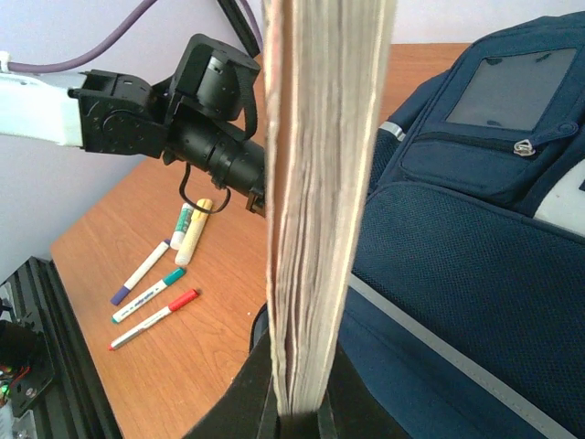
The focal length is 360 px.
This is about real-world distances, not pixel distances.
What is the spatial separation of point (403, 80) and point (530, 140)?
1.094ft

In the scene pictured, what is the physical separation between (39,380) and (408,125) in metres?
0.58

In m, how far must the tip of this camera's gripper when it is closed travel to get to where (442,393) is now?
0.16

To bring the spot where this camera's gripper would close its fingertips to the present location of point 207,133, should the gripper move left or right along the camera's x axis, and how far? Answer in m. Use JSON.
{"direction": "left", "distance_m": 0.090}

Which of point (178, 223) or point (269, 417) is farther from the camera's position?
point (178, 223)

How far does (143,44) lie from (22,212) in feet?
1.46

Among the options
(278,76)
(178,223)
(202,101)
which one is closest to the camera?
(278,76)

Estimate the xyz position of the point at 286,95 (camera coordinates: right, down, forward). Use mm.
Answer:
(-1, -17, 49)

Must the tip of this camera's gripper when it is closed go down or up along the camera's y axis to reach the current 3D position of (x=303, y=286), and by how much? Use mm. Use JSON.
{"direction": "up", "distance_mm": 23}

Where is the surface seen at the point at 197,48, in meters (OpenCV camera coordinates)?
(-0.088, -0.156, 0.327)

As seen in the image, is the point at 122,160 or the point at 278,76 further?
the point at 122,160

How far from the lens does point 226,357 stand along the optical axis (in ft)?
1.28

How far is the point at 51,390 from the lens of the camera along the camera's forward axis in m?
0.48

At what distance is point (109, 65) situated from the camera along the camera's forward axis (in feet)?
2.50

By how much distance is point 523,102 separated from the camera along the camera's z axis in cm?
29.2

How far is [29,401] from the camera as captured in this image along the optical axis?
0.47 meters

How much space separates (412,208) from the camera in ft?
0.95

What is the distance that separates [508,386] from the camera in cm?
19.4

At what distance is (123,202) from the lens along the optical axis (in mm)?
732

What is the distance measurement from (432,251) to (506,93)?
16.1cm

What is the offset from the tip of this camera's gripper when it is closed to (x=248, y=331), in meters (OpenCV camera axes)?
(-0.051, 0.092, 0.304)

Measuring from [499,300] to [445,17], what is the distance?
494mm

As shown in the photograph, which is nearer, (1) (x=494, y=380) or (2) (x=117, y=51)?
(1) (x=494, y=380)

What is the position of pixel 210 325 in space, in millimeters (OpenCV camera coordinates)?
(-99, 128, 429)

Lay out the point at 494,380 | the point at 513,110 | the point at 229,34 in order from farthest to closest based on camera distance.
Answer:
the point at 229,34, the point at 513,110, the point at 494,380

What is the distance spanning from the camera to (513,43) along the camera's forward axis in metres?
0.33
